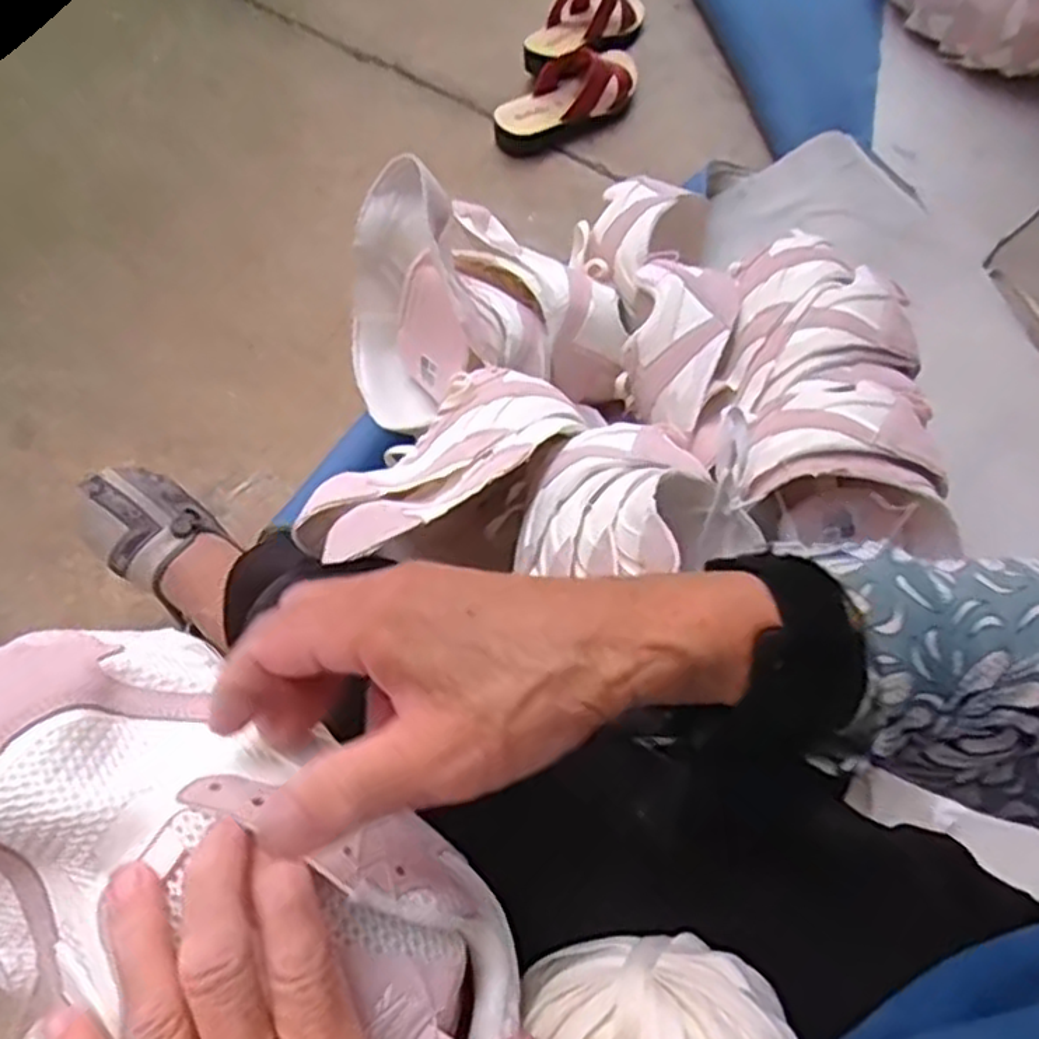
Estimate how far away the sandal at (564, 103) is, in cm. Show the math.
Endpoints: (493, 128), (636, 68)
True size ≈ 20.3 cm
Size in the image = sqrt((636 - 493)^2 + (128 - 68)^2) = 155 px
Focal length ≈ 880 px
Distance = focal length * true size / size in the image = 880 * 20.3 / 155 = 115.3 cm
